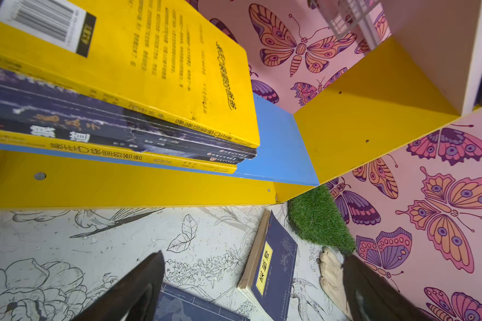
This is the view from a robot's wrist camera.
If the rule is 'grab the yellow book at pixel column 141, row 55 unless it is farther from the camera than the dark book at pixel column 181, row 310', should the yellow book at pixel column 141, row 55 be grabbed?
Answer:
Yes
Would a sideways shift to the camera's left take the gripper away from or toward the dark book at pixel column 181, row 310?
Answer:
Toward
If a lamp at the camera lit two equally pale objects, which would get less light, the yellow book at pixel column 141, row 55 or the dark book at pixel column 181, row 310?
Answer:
The dark book
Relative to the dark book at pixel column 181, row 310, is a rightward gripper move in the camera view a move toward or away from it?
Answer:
Away from
